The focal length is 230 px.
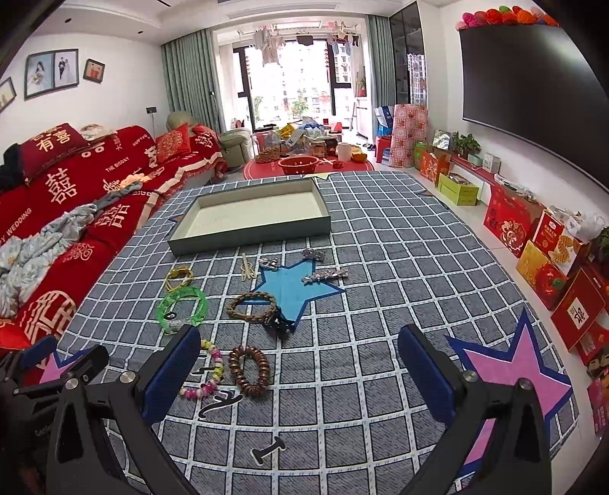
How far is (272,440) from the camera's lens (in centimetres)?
15.7

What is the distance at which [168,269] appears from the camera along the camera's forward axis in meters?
0.36

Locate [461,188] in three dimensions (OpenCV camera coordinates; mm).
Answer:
(1350, -595, 1524)

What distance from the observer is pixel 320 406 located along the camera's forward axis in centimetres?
18.1

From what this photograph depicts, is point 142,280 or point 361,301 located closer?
point 361,301

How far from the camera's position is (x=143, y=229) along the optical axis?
0.51 meters

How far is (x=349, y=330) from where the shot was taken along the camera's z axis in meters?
0.24

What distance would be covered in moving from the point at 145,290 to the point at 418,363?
38.6 centimetres

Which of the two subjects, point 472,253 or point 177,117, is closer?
point 472,253

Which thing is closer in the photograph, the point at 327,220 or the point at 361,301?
the point at 361,301

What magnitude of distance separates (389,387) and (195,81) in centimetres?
388.8

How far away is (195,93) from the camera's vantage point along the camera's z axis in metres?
2.56

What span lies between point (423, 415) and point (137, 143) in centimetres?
259.6

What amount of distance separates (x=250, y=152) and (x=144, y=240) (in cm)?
248.3

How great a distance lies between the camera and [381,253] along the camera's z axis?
344mm

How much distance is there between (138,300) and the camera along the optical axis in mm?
308

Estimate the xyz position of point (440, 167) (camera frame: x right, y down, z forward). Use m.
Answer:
(1.416, -0.917, 1.877)
